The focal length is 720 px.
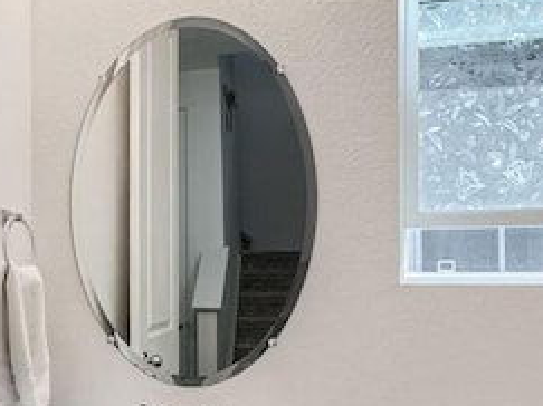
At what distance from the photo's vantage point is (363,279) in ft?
5.44

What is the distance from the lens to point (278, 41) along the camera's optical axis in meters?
1.75

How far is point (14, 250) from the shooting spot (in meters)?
1.57

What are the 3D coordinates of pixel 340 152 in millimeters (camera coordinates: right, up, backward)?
(141, 104, -1713)

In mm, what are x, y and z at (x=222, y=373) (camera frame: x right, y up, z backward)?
(-114, -400, -1655)

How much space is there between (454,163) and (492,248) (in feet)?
0.71

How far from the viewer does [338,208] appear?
1.69m

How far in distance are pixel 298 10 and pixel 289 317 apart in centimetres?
70

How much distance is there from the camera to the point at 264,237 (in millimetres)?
1704

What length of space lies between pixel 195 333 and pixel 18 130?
64 centimetres

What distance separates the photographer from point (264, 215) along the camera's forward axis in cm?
171

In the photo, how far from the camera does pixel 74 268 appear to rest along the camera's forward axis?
5.56ft

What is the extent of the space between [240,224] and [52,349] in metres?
0.55

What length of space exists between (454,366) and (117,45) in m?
1.06

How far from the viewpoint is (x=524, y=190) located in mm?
1815

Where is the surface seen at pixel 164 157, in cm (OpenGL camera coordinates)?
(-27, 11, -177)

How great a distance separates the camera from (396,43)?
173cm

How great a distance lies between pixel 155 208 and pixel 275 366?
18.9 inches
